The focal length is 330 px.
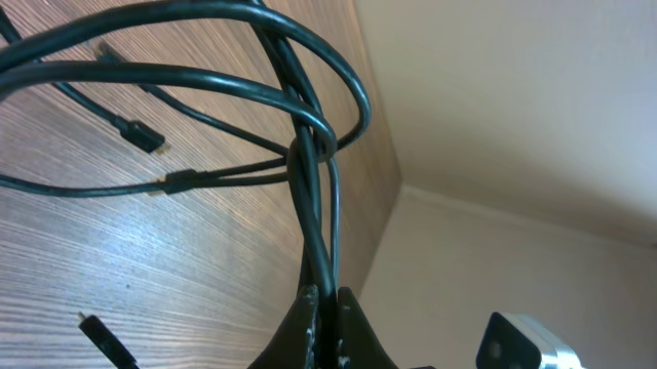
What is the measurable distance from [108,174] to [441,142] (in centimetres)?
68.1

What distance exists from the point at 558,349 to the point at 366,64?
54.4 centimetres

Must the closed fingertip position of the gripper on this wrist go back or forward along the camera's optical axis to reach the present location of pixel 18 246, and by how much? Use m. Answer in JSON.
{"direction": "forward", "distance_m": 0.127}

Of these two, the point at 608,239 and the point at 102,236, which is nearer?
the point at 102,236

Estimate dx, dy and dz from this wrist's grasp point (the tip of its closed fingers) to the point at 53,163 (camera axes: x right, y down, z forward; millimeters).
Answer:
(-189, -49, 132)

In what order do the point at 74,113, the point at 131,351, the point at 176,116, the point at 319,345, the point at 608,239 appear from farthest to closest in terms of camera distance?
the point at 608,239 > the point at 131,351 > the point at 176,116 > the point at 74,113 > the point at 319,345

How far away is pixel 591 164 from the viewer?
0.633 metres

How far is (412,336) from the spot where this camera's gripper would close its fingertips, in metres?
0.877

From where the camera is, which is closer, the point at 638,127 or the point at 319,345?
the point at 319,345

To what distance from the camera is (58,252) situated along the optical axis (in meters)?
0.244

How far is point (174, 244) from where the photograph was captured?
0.334m

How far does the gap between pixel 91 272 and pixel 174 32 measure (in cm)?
21.1

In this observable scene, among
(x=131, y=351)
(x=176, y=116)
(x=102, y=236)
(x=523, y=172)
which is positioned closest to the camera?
(x=102, y=236)

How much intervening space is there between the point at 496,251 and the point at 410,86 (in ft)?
1.757

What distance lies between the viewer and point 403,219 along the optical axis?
1015 millimetres

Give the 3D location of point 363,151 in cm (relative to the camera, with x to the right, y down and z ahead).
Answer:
(7.4, -7.3, 71.2)

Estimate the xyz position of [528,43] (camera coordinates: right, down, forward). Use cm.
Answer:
(28.3, -20.2, 46.8)

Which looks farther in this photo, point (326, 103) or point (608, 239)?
point (608, 239)

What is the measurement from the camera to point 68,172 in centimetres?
23.6

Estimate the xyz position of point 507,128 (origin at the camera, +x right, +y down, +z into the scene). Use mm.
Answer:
(345, -110, 640)

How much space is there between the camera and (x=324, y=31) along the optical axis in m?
0.473

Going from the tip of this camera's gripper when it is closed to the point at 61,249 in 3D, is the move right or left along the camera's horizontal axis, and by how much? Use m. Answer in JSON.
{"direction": "left", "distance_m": 0.198}

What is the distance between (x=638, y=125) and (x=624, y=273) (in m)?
0.465

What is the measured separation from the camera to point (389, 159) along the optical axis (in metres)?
0.871

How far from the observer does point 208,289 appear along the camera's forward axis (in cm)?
39.6

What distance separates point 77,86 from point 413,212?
91.2 centimetres

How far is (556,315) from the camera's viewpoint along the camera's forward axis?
2.588 ft
